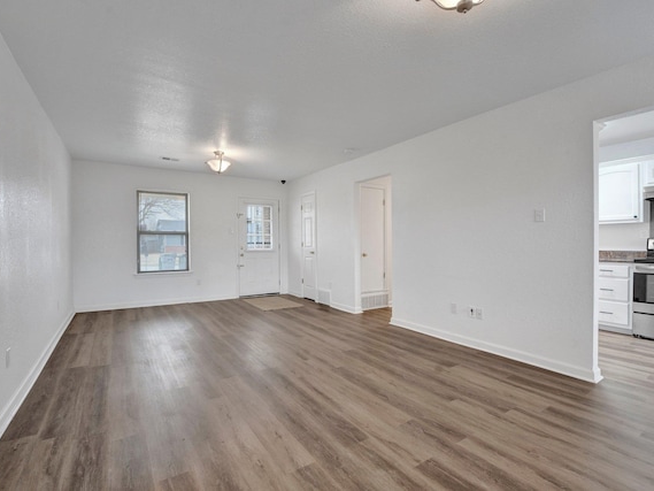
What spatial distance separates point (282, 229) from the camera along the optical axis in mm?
7474

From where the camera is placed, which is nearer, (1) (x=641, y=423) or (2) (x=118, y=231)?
(1) (x=641, y=423)

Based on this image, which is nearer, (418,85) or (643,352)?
(418,85)

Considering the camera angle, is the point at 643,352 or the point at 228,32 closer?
the point at 228,32

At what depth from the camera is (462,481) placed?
1.67 metres

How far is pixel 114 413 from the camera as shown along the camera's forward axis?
2.26 metres

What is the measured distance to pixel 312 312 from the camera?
18.3ft

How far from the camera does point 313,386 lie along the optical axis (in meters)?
2.72

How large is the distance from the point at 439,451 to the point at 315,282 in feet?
15.6

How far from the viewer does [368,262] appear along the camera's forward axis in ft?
18.9

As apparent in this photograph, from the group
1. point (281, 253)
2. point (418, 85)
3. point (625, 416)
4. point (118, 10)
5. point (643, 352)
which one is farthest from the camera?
point (281, 253)

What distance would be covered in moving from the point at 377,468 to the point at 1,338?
8.08 feet

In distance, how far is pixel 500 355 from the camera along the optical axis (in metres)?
3.45

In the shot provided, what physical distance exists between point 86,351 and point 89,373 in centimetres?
74

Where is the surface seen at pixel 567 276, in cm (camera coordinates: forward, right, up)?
(300, 212, -27)

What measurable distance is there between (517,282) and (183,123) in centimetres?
397

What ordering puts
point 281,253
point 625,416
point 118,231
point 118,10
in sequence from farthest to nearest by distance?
1. point 281,253
2. point 118,231
3. point 625,416
4. point 118,10

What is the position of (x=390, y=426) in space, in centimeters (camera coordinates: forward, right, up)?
(215, 41, -117)

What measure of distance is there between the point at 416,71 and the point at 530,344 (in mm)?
2714

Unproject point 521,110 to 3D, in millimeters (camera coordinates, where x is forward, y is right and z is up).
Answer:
(3279, 1880, 1308)

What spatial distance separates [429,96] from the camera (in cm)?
314

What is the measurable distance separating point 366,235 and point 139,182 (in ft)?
13.9

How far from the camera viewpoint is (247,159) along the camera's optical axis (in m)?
5.39
